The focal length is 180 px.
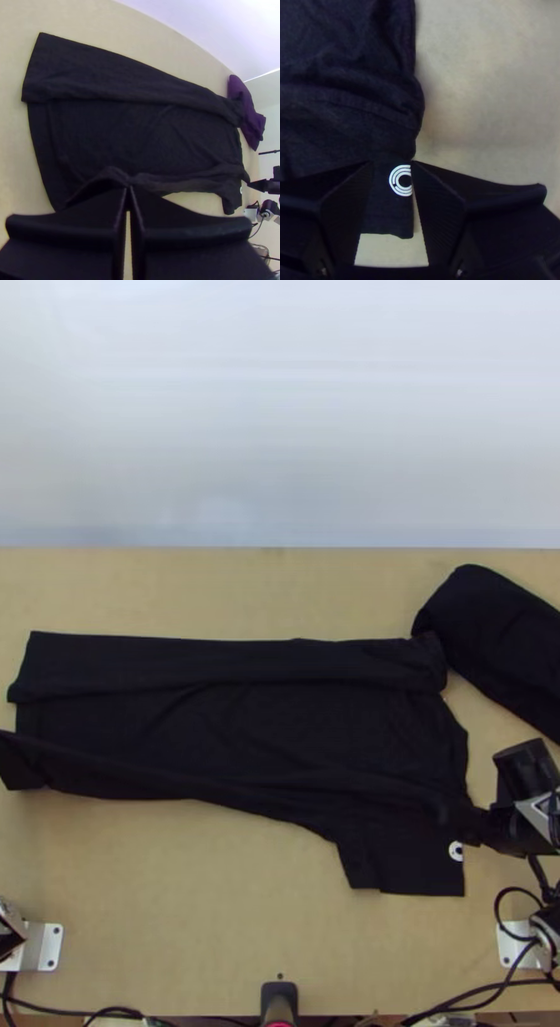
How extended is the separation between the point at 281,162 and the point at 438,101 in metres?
0.18

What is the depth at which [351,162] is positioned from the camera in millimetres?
151

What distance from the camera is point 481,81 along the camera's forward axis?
13.1 centimetres

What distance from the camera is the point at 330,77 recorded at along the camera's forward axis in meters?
0.13

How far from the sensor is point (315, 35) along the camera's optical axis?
0.440 ft

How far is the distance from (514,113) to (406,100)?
89mm

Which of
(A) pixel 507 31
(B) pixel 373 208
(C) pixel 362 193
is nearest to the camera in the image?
(C) pixel 362 193

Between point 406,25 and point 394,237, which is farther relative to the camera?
point 394,237

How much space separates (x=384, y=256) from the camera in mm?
171

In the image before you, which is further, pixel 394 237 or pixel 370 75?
pixel 394 237

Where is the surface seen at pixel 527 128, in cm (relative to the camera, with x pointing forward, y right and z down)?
(13.3, 9.3, -0.7)

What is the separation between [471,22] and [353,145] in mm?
147

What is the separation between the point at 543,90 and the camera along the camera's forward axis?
0.12 m

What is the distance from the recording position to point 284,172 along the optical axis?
0.525 feet

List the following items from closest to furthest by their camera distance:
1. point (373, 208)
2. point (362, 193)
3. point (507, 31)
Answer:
1. point (362, 193)
2. point (507, 31)
3. point (373, 208)

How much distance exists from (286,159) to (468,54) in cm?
21.5

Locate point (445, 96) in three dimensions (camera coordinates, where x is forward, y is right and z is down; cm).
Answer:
(13.6, 2.1, -3.3)

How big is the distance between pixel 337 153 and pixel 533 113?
0.585 ft

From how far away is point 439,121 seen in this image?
140 millimetres

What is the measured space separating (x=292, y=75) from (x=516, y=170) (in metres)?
0.24

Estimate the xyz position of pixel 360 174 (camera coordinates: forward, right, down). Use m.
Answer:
(0.078, -0.026, 0.016)

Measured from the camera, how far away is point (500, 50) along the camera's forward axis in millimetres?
124
